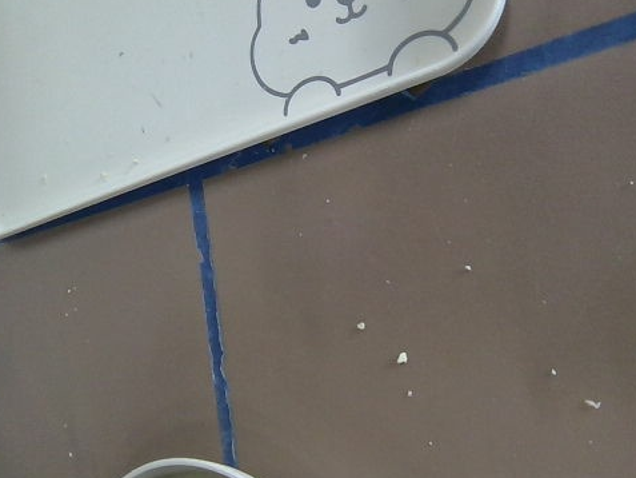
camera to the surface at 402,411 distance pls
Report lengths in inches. 10.4 in
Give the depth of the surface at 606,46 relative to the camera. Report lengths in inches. 8.8 in
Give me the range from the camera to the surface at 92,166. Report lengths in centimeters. 37.5 cm
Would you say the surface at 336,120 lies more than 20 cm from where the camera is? Yes
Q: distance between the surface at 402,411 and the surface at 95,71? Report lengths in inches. 10.5 in
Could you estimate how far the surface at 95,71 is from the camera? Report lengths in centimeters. 37.7 cm
